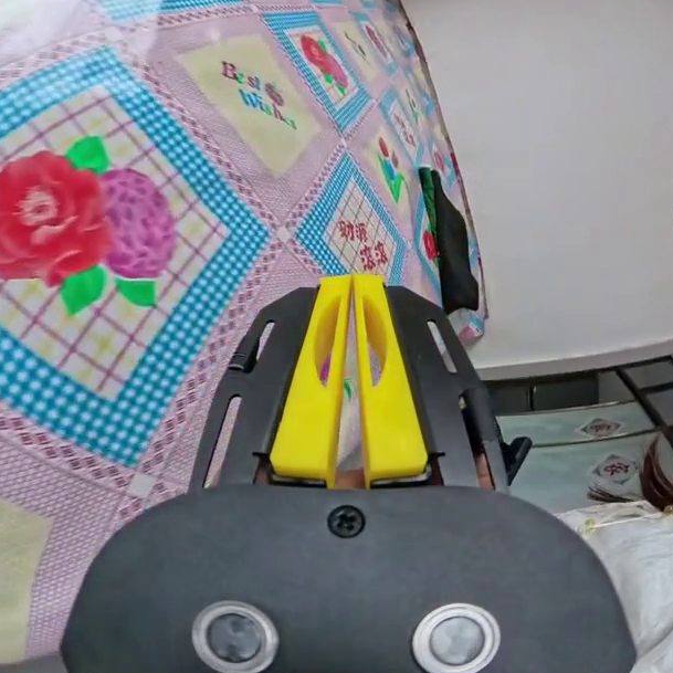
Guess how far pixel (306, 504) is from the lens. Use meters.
about 0.055 m
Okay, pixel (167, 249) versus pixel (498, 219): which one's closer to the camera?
pixel (167, 249)
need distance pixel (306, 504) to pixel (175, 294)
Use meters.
about 0.223 m
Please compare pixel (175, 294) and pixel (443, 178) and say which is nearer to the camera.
pixel (175, 294)
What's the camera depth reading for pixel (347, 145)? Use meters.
about 0.498 m
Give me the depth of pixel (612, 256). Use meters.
about 0.915 m
